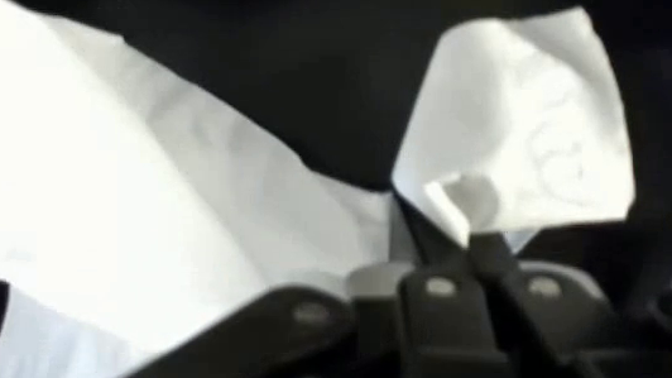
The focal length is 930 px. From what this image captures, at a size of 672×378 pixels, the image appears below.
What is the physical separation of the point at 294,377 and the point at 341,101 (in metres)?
0.10

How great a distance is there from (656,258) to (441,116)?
0.05 metres

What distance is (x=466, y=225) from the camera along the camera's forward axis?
0.15 m

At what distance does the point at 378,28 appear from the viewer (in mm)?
199

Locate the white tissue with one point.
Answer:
[43, 128]

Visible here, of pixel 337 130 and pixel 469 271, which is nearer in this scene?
pixel 469 271

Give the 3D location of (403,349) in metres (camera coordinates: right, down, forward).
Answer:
(0.008, 0.019, 0.113)

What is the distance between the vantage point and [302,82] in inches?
8.25

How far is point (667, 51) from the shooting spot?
0.17m

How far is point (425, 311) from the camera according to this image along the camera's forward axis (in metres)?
0.12

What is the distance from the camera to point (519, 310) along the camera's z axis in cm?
12.6

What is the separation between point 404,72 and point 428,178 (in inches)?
1.61

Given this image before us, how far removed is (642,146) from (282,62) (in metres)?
0.08

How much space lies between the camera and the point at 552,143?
0.519 feet

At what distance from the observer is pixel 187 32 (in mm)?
228

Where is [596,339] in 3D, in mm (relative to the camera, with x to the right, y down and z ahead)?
(32, 19, 119)
